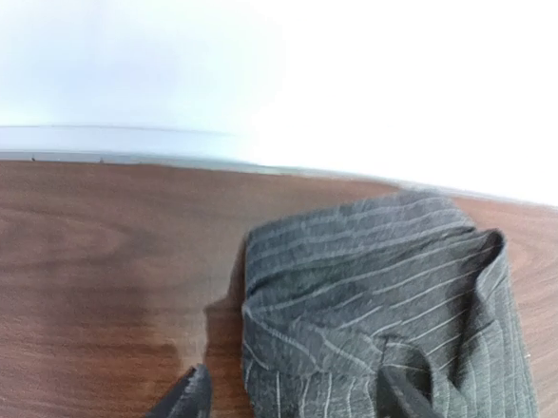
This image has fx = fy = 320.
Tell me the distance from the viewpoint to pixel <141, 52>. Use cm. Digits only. 14
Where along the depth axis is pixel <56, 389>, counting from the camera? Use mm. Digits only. 112
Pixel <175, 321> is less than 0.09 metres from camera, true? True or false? false
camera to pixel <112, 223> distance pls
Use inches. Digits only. 6
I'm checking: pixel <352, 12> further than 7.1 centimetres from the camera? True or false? true
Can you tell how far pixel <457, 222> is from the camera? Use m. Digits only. 0.20
